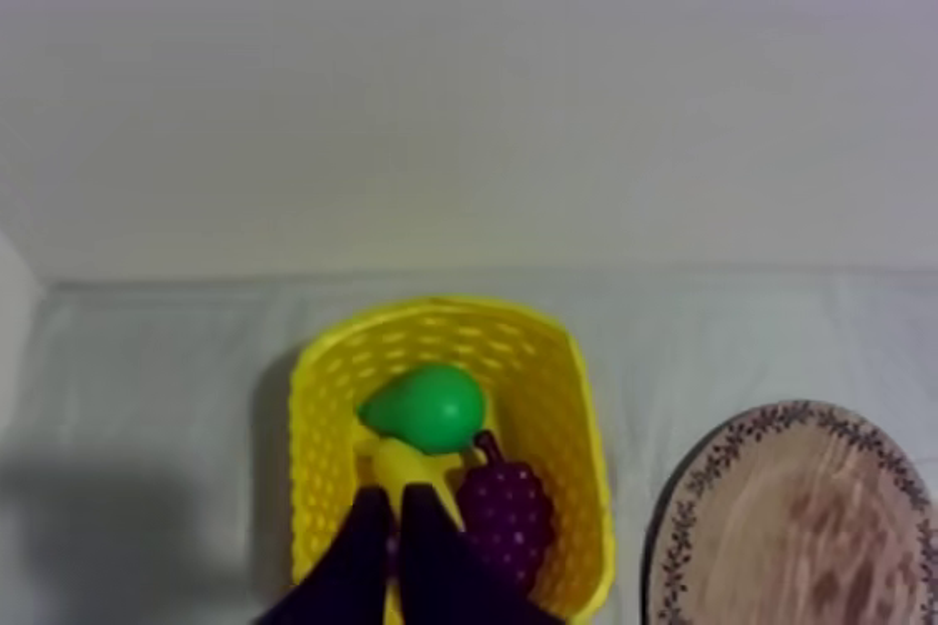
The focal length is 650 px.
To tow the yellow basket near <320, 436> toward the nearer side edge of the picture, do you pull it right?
no
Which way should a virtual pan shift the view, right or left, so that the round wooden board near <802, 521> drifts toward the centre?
right
